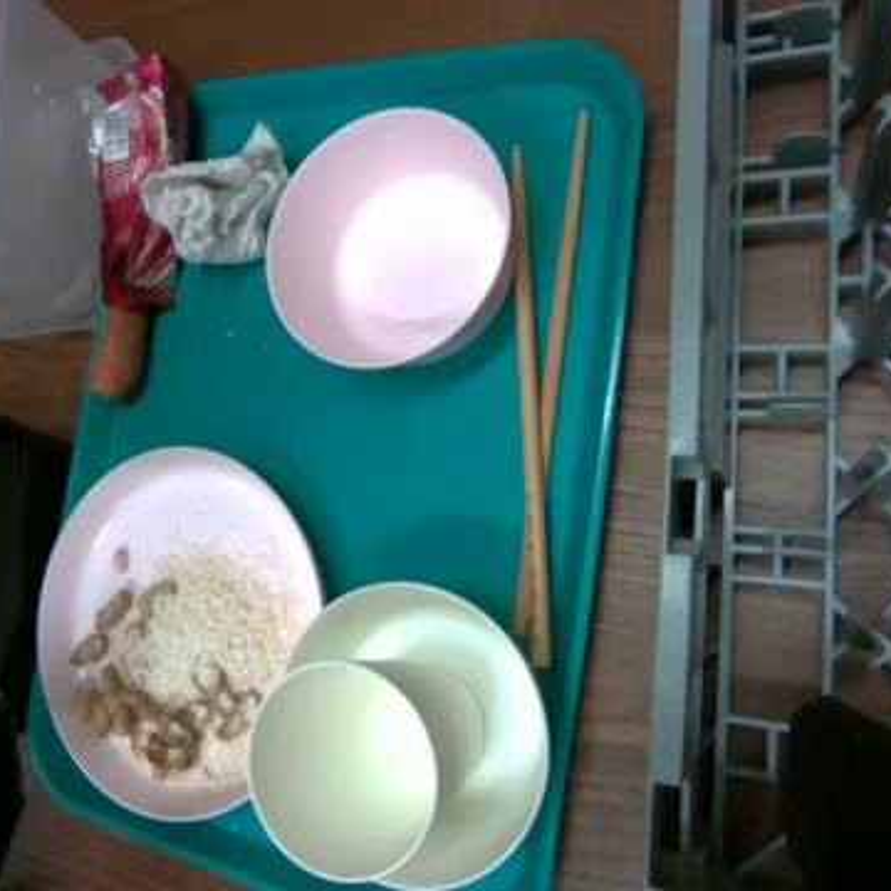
**Question:** Would the centre of the photo get closer to the red snack wrapper if the red snack wrapper were nudged slightly leftward?
**Answer:** no

**Question:** For a narrow frame that holds only half the photo, left or right, which half should go in so the red snack wrapper is included?
**Answer:** left

